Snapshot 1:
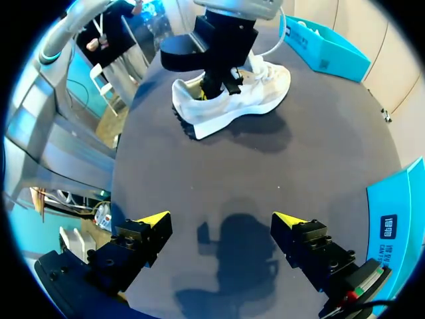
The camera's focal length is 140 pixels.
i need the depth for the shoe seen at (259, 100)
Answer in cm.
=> 24.4 cm
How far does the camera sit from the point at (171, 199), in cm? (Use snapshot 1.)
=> 25.5 cm
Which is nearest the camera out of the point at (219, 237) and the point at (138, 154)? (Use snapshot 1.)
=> The point at (219, 237)
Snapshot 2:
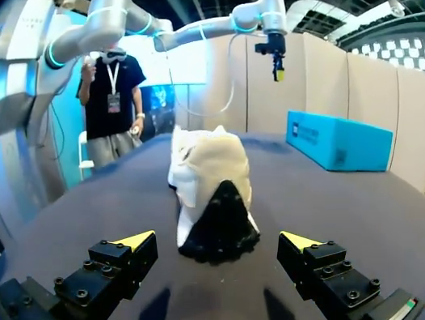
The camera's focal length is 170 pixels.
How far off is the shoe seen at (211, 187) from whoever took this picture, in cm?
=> 14.7 cm
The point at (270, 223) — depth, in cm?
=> 20.6 cm
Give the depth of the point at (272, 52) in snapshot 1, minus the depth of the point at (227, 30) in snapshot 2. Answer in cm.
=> -19.2 cm
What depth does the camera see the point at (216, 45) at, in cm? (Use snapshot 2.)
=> 175.1 cm
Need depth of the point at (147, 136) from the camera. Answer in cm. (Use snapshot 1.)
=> 31.5 cm
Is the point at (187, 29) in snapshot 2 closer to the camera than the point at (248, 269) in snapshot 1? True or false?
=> False
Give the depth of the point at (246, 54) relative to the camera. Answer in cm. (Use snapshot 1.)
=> 14.6 cm
